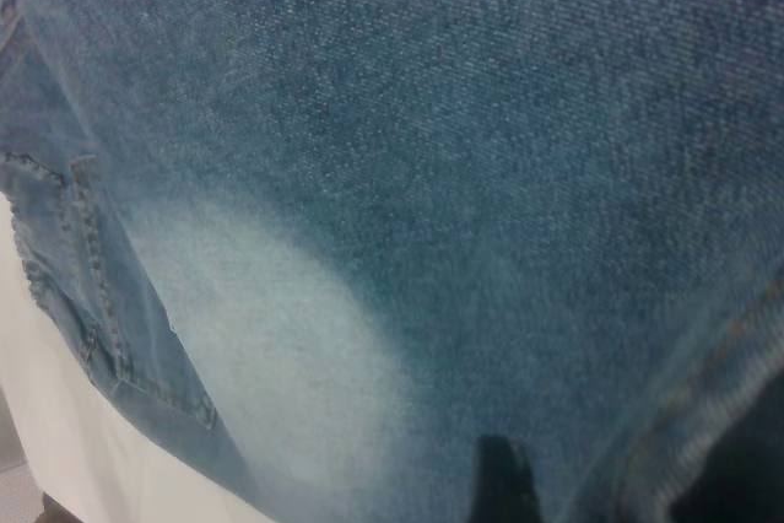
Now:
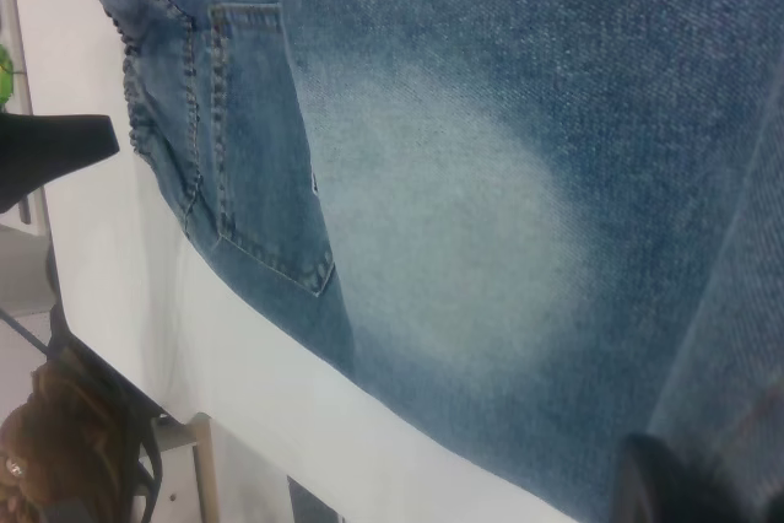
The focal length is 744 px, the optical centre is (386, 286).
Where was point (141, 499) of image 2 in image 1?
out of view
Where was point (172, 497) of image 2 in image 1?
out of view
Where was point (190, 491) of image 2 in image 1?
out of view
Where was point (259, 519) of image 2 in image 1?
out of view
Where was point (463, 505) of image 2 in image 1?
out of view
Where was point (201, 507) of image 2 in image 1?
out of view
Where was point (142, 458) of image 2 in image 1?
out of view
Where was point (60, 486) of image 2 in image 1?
out of view
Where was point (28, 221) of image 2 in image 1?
out of view
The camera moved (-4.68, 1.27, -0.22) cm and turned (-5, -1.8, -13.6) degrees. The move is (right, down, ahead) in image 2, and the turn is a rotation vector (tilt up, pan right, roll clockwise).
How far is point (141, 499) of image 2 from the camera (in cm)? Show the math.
Same point in image 1: out of view, so can't triangulate
Estimated depth ~ 203.8 cm
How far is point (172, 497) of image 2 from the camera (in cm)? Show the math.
Same point in image 1: out of view, so can't triangulate
Estimated depth ~ 305.8 cm
